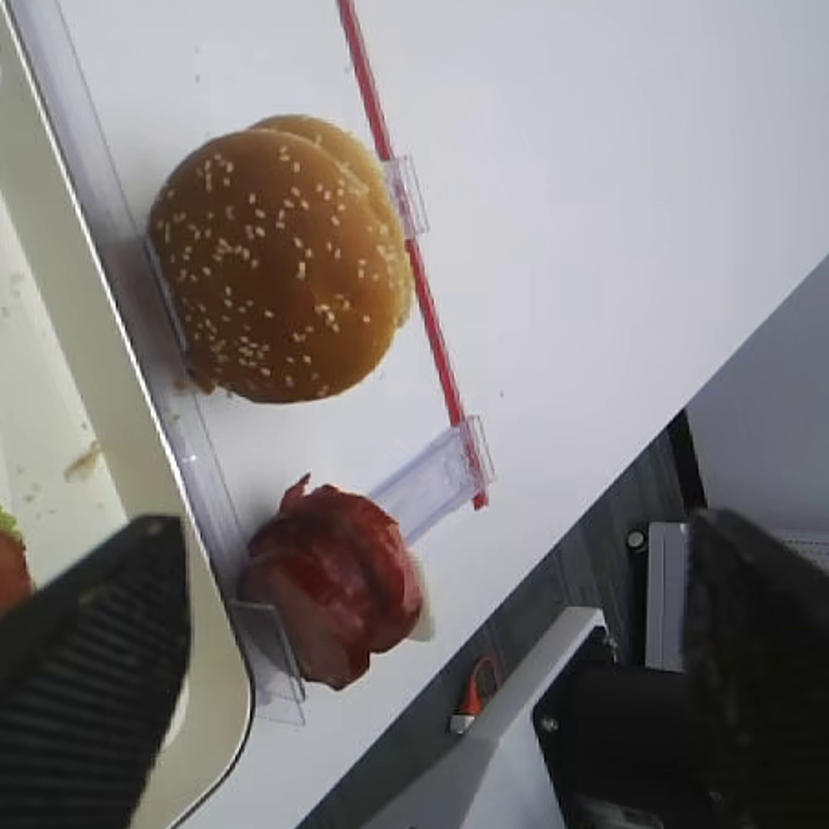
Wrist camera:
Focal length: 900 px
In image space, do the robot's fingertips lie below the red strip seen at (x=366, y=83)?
Yes
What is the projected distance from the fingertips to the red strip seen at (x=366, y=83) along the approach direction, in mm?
342 mm
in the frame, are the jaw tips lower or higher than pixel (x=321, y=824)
Higher
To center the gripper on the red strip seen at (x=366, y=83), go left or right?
Left
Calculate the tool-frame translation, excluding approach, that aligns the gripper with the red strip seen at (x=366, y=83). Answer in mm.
Left 29 mm, then up 39 mm
